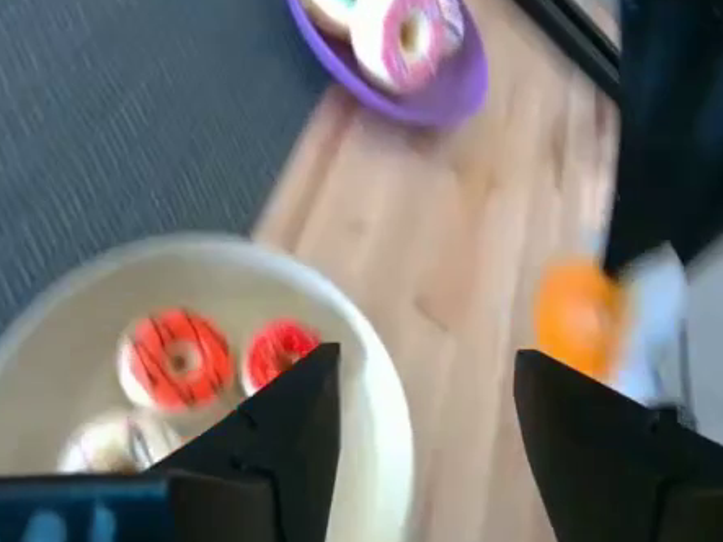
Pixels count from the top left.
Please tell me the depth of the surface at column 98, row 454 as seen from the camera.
Around 0.217 m.
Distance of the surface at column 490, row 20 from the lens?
Estimated at 0.548 m.
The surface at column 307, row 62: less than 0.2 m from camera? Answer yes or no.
no
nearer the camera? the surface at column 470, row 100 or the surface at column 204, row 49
The surface at column 204, row 49 sits closer.
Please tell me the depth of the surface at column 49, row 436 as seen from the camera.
I'd say 0.217 m.
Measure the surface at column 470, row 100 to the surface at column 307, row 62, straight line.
Just about 0.142 m.
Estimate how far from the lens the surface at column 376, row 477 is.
0.284 m or so.
